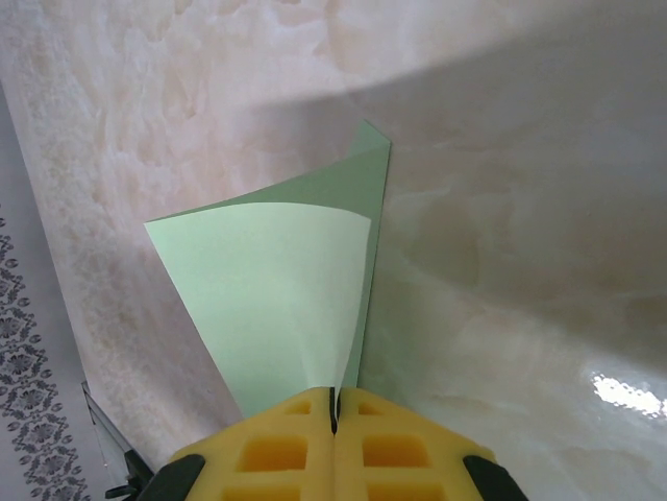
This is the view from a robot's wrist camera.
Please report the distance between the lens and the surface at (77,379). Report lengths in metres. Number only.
0.649

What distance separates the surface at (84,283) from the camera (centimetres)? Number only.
45.9

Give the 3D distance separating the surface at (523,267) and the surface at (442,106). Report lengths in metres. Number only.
0.047

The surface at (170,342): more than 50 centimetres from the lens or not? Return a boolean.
False

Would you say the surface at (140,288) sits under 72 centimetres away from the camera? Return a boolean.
True

